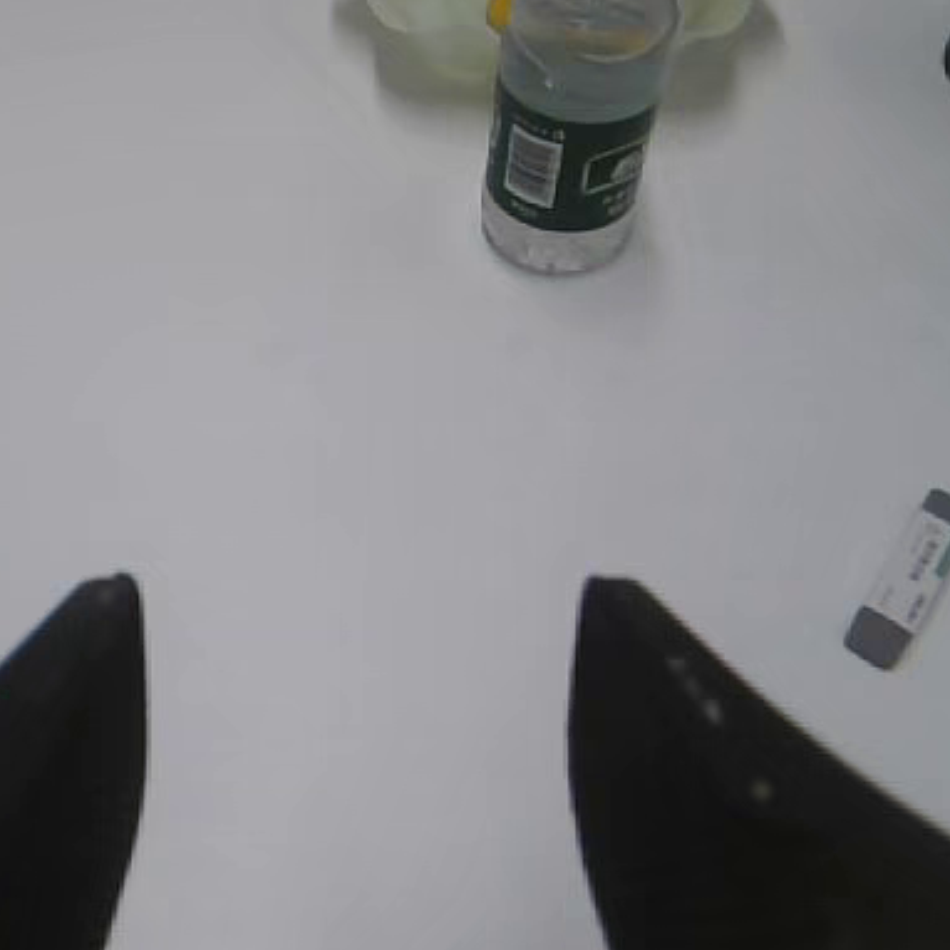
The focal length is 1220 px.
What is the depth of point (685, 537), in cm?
39.6
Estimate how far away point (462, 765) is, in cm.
34.8
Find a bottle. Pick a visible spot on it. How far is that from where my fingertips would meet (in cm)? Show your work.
Where the fingertips would meet: at (355, 698), depth ~ 12.0 cm
Bottle: at (594, 8), depth ~ 39.4 cm
Ahead = object depth - fingertip depth = 39.4 - 12.0 = 27.4 cm
Right of the fingertips ~ 8.3 cm
Down from the fingertips ~ -14.1 cm
Total distance = sqrt(ahead**2 + right**2 + down**2) = sqrt(27.4**2 + 8.3**2 + (-14.1)**2) = 31.9 cm
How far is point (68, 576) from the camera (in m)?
0.390
